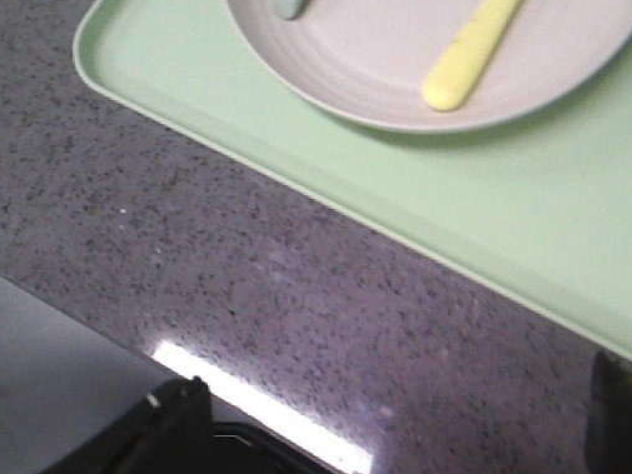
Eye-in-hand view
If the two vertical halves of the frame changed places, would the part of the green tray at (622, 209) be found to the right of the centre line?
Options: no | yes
no
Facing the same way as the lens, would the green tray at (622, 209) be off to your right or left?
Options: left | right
right
